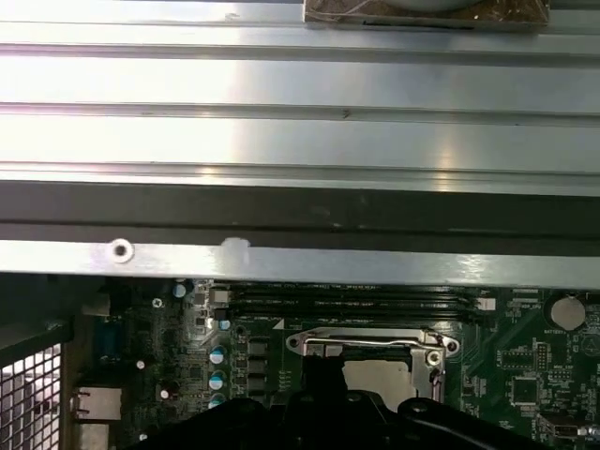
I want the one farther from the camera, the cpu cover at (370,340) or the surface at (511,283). The cpu cover at (370,340) is deeper.
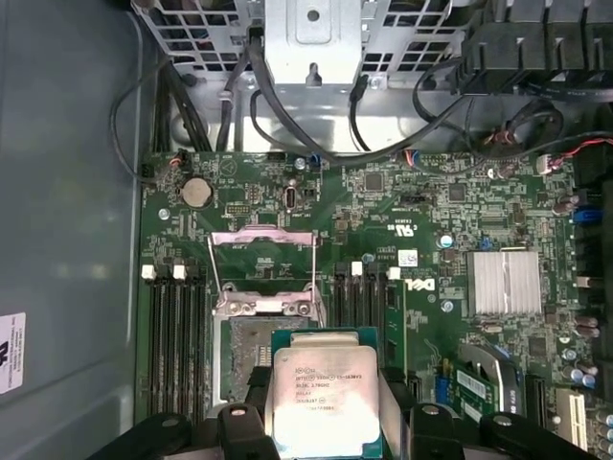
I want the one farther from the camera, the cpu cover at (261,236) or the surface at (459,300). The surface at (459,300) is deeper.
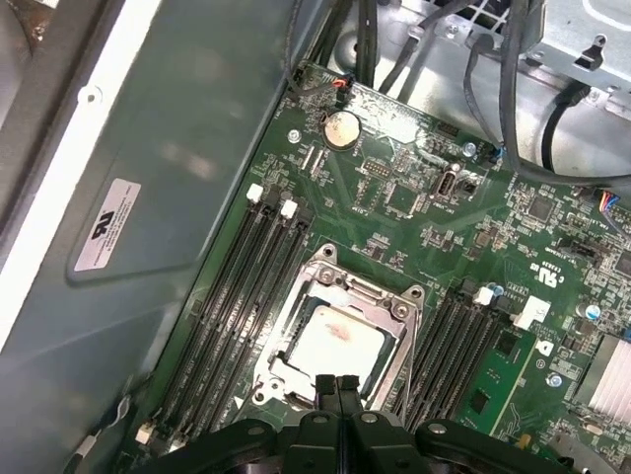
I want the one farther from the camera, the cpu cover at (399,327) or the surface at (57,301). The cpu cover at (399,327) is deeper.
